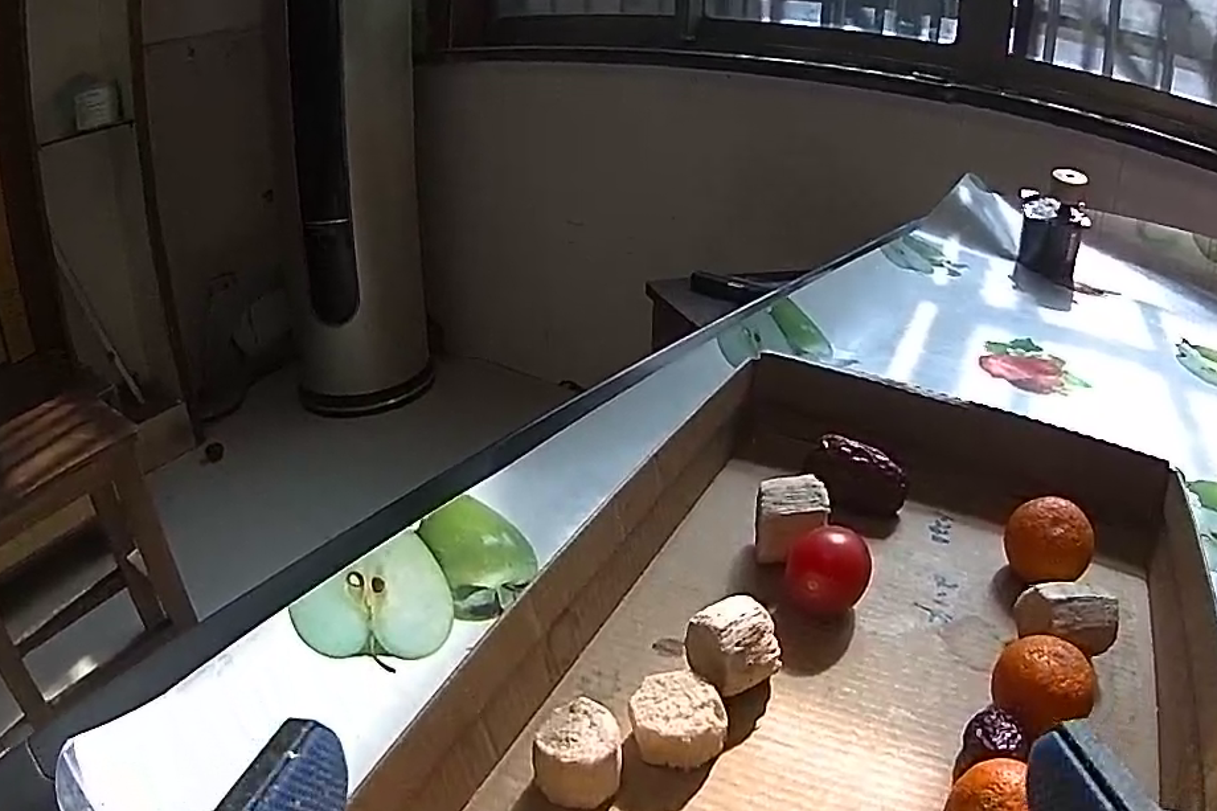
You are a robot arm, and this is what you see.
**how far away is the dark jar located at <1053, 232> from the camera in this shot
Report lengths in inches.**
Its depth is about 25.2 inches.

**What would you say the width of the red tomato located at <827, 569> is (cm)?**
Around 2.8 centimetres across.

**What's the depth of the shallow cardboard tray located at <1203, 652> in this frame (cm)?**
It's roughly 22.7 centimetres from the lens.

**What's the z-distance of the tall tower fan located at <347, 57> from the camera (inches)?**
Depth: 57.6 inches.

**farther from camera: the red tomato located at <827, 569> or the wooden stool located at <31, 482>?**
The wooden stool is further.

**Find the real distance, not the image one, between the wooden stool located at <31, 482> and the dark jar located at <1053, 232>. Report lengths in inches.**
The distance is about 47.0 inches.

